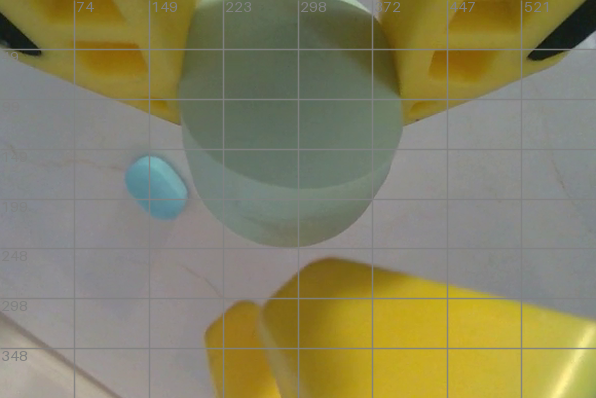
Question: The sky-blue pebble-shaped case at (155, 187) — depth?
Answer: about 0.358 m

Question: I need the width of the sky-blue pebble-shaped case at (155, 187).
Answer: about 0.058 m

